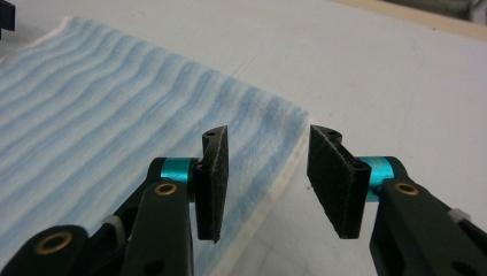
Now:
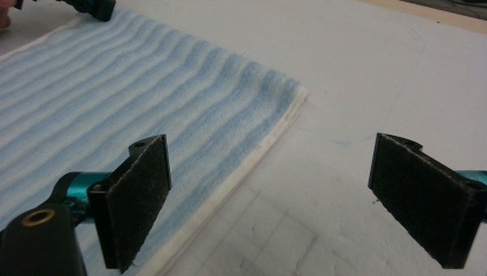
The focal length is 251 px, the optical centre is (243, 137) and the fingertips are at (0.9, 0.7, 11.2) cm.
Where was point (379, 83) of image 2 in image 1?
[386, 102]
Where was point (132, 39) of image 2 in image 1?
[108, 60]
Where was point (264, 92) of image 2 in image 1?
[268, 123]
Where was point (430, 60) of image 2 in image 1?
[433, 73]
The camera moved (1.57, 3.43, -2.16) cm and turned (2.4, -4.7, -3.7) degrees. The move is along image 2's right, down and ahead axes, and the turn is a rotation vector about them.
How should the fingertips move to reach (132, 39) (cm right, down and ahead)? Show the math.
In image 1: (108, 60)
Lens distortion: small
With the camera's turn undone = (108, 60) rotated by (-2.4, 4.7, 3.7) degrees = (139, 67)
Disparity in y = 67 − 39 = 28 px
Pixels from centre = 67 − 137 = -70 px
Depth = (focal length × move down − pixels from centre × move ahead) ÷ disparity = (251 × 3.43 − (-70) × (-2.16)) ÷ 28 = (860.93 − 151.2) ÷ 28 = 709.73 ÷ 28 = 25.3 cm
Right of the camera = (x − centre x) × depth ÷ focal length = (132 − 243) × 25.3 ÷ 251 = -11.2 cm
Down from the camera = (y − centre y) × depth ÷ focal length = (39 − 137) × 25.3 ÷ 251 = -9.9 cm
From the fingertips = (right, down, depth) − fingertips = (-11.2, -9.9, 25.3) − (0.9, 0.7, 11.2) = (-12.1, -10.6, 14.1) cm
Between the fingers? no
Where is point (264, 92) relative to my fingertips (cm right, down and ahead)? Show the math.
In image 1: (268, 123)
Lens distortion: small
With the camera's turn undone = (268, 123) rotated by (-2.4, 4.7, 3.7) degrees = (289, 136)
Disparity in y = 136 − 92 = 44 px
Pixels from centre = 136 − 137 = -1 px
Depth = (focal length × move down − pixels from centre × move ahead) ÷ disparity = (251 × 3.43 − (-1) × (-2.16)) ÷ 44 = (860.93 − 2.16) ÷ 44 = 858.77 ÷ 44 = 19.5 cm
Right of the camera = (x − centre x) × depth ÷ focal length = (264 − 243) × 19.5 ÷ 251 = 1.6 cm
Down from the camera = (y − centre y) × depth ÷ focal length = (92 − 137) × 19.5 ÷ 251 = -3.5 cm
From the fingertips = (right, down, depth) − fingertips = (1.6, -3.5, 19.5) − (0.9, 0.7, 11.2) = (0.7, -4.2, 8.3) cm
Between the fingers? no
